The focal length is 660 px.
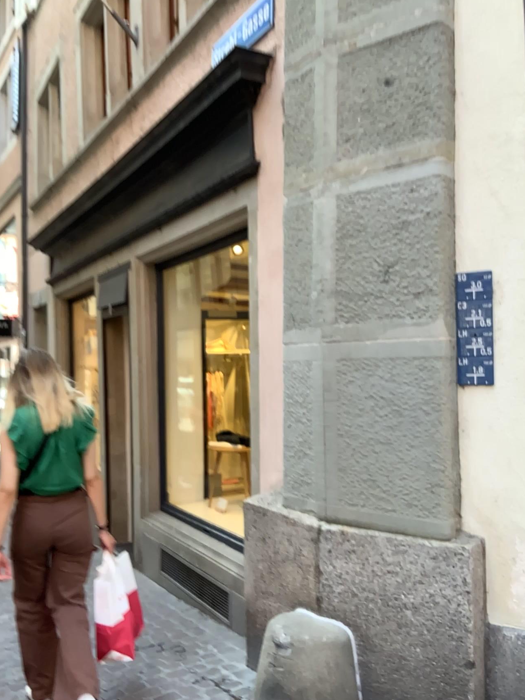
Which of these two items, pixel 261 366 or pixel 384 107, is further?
pixel 261 366

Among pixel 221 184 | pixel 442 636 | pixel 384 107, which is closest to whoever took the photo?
pixel 442 636

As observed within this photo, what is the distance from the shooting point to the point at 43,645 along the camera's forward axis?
289cm

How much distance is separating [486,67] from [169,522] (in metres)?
3.66

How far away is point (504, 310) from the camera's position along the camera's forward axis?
8.35 feet

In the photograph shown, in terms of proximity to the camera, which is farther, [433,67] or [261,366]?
[261,366]

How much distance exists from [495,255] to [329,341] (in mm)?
764

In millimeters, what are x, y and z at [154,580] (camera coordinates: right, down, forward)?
(-794, 1694, 4853)

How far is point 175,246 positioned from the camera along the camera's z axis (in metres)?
4.69

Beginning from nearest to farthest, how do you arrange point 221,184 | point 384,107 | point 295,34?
point 384,107
point 295,34
point 221,184

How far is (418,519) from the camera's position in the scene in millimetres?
2597

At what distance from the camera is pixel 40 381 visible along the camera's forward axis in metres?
2.92

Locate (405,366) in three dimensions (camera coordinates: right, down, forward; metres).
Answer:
(0.58, 0.06, 2.63)

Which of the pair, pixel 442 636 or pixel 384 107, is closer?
pixel 442 636

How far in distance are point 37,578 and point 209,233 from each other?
2335 mm

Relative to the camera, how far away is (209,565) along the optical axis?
13.8 ft

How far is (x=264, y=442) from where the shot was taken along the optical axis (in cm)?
341

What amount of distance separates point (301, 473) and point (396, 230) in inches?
47.0

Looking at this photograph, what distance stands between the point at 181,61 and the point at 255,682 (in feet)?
12.2

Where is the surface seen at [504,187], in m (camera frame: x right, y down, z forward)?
(0.94, -0.63, 2.55)

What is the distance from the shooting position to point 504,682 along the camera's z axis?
2.50 meters

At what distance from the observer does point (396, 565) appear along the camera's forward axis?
2.60m

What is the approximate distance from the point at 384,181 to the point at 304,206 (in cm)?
47
